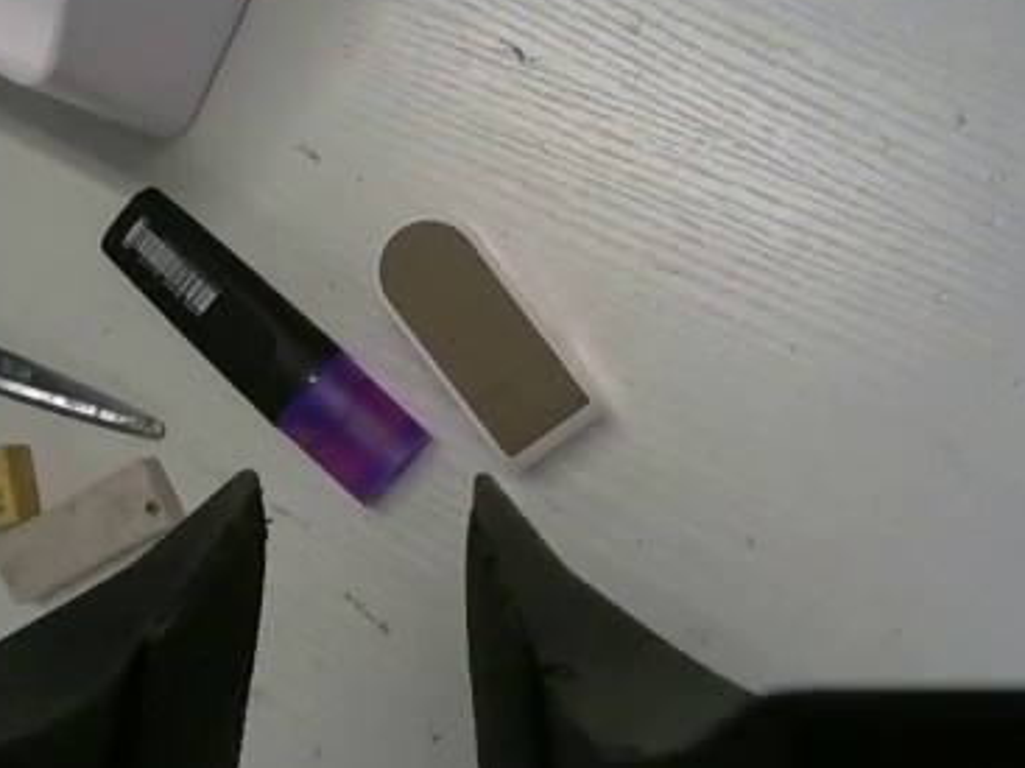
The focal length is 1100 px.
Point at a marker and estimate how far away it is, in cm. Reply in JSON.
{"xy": [277, 358], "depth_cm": 28.7}
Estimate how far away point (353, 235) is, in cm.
29.7
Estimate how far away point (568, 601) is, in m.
0.099
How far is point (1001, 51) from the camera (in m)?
0.259
